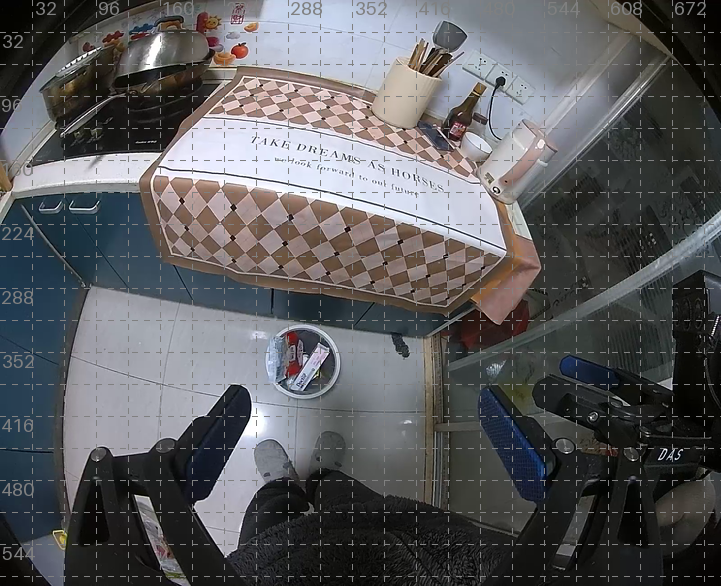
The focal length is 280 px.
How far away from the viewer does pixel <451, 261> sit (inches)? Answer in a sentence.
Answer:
Seen from the camera, pixel <451, 261> lies at a depth of 24.6 inches.
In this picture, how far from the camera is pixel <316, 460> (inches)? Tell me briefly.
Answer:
From the lens, pixel <316, 460> is about 35.5 inches away.
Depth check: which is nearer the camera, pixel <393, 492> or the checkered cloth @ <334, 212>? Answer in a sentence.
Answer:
In the comparison between pixel <393, 492> and the checkered cloth @ <334, 212>, the closer to the camera is the checkered cloth @ <334, 212>.
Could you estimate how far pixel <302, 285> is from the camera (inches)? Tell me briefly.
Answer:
The depth at pixel <302, 285> is 27.1 inches.
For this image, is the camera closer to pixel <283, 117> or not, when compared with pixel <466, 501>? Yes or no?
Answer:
Yes
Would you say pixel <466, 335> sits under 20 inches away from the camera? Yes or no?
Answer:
No
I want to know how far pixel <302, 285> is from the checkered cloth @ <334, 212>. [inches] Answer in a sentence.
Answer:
Measured point to point, pixel <302, 285> and the checkered cloth @ <334, 212> are 9.9 inches apart.
